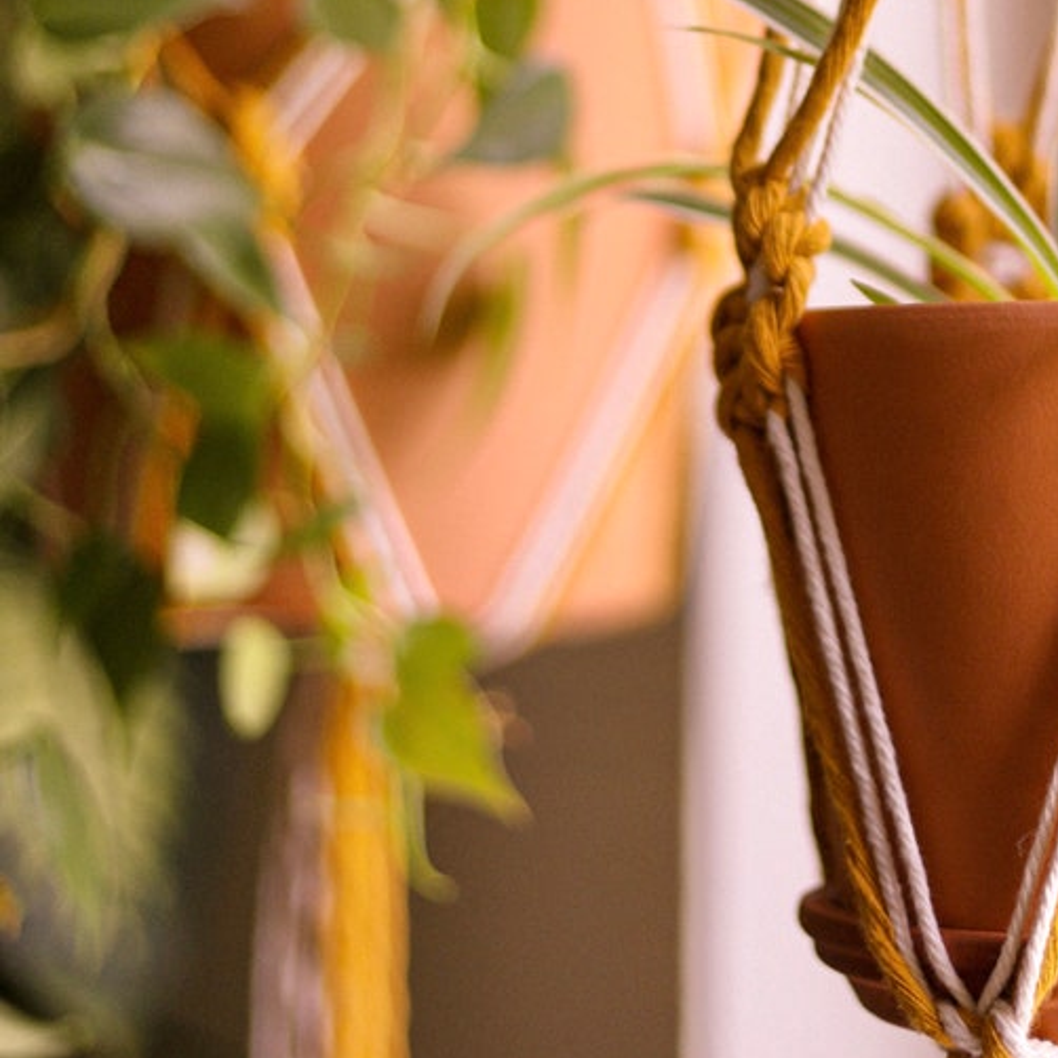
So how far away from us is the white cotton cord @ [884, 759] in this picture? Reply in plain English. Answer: It's 65.3 cm away.
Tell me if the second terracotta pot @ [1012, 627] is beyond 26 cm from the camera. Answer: yes
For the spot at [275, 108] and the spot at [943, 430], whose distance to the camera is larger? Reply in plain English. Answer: That's the spot at [275, 108].
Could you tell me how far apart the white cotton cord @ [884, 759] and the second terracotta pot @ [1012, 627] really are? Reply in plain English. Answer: Looks like 3.9 cm.
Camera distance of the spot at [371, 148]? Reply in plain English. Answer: Around 97.0 cm.
